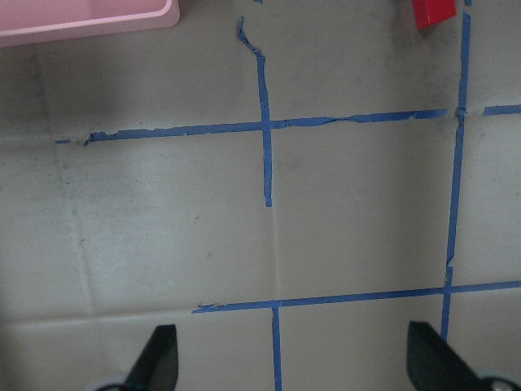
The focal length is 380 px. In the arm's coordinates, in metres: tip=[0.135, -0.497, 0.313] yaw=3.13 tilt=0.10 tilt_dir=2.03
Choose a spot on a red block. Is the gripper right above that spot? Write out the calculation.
Red block: at (429, 11)
Going straight down, the gripper lands at: (261, 194)
Error right in the picture ≈ 0.180 m
Error up in the picture ≈ 0.198 m
Picture right, in the arm's axes = (cos(yaw), sin(yaw)) = (cos(3.13), sin(3.13)) = (-1.000, 0.012)
Picture up, in the arm's axes = (-sin(yaw), cos(yaw)) = (-0.012, -1.000)
Move = error right × picture right + error up × picture up = 0.180 × (-1.000, 0.012) + 0.198 × (-0.012, -1.000) = (-0.182, -0.196) m
New position = tip + move = (0.135, -0.497) + (-0.182, -0.196) = (-0.047, -0.693) m
Length of the move = √((-0.182)² + (-0.196)²) = 0.267 m
Lined up (within 0.02 m)? 0.267 ≥ 0.02, so no
